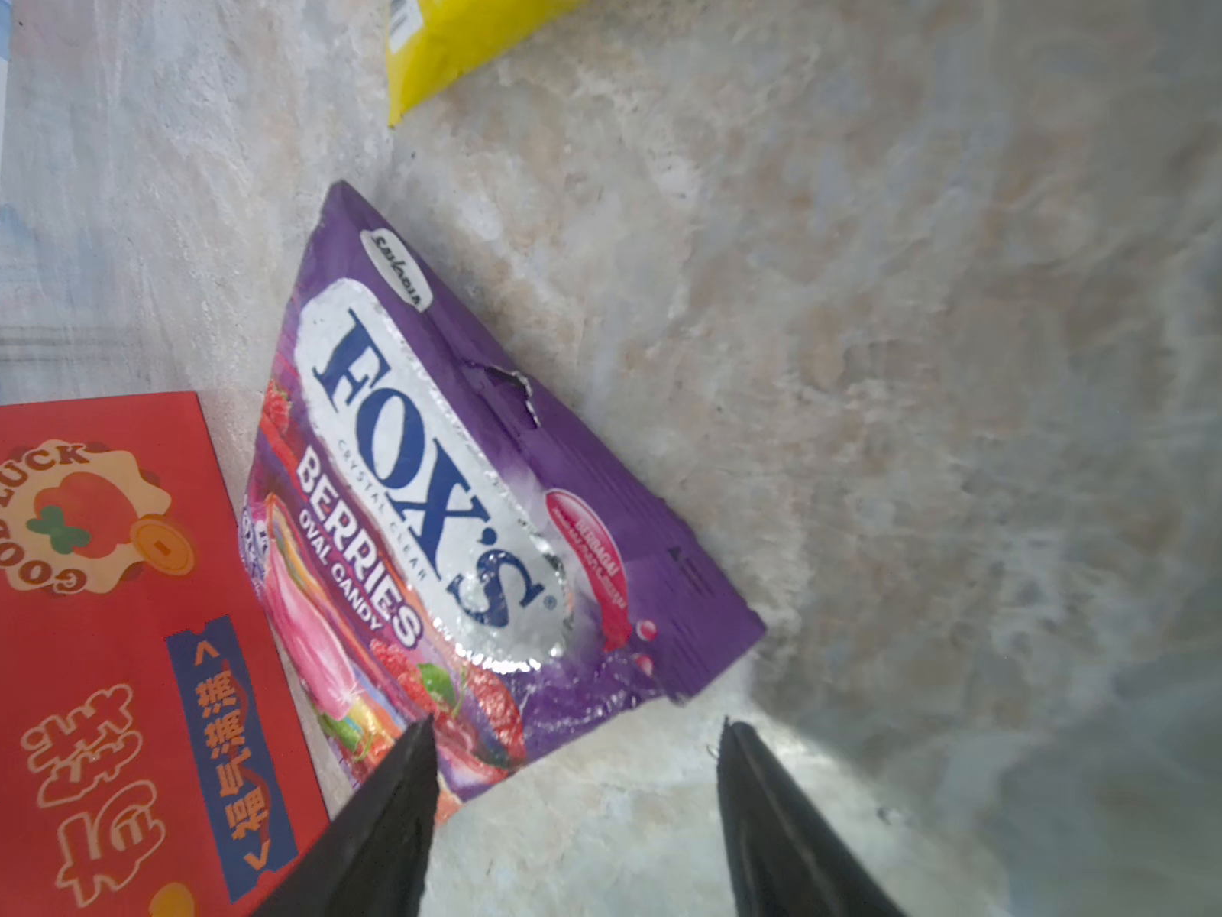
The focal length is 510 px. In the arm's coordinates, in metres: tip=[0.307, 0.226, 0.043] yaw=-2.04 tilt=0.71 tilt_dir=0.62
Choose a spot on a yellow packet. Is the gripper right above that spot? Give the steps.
Yellow packet: pixel (447, 36)
Going straight down, the gripper lands at: (605, 721)
Gap right in the image ≈ -0.033 m
Gap up in the image ≈ 0.123 m
Image right, in the arm's axes = (cos(yaw), sin(yaw)) = (cos(-2.04), sin(-2.04)) = (-0.452, -0.892)
Image up, in the arm's axes = (-sin(yaw), cos(yaw)) = (0.892, -0.452)
Move = gap right × image right + gap up × image up = -0.033 × (-0.452, -0.892) + 0.123 × (0.892, -0.452) = (0.125, -0.026) m
Goal = tip + move = (0.307, 0.226) + (0.125, -0.026) = (0.432, 0.200) m
Distance to move = √(0.125² + (-0.026)²) = 0.128 m
Lined up (within 0.02 m)? 0.128 ≥ 0.02, so no
